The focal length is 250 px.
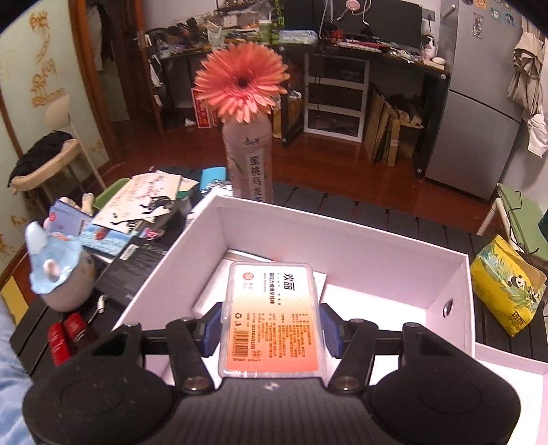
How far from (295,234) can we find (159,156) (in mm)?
1795

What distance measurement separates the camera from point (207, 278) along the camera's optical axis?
0.306m

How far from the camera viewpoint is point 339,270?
29.5cm

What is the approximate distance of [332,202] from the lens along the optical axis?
1.476 feet

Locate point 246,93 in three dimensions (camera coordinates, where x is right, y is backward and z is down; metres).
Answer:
(-0.028, -0.236, -0.166)

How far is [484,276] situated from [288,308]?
329mm

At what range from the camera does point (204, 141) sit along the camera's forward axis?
5.842 ft

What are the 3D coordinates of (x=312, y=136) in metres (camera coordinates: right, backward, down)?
(0.305, -1.787, -0.854)

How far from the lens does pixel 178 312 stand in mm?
258

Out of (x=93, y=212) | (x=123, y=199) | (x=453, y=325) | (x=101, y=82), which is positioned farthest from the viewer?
(x=101, y=82)

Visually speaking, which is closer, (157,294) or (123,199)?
(157,294)

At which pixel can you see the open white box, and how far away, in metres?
[342, 236], 0.256 metres

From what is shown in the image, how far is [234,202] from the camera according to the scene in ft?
0.910

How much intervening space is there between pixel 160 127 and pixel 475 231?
245.8 centimetres

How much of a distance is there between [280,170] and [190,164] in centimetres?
59.7

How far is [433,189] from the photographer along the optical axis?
1.319 meters

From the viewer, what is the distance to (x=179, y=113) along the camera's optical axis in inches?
84.35

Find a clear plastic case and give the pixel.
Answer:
(272, 318)

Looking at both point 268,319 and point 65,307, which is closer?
point 268,319
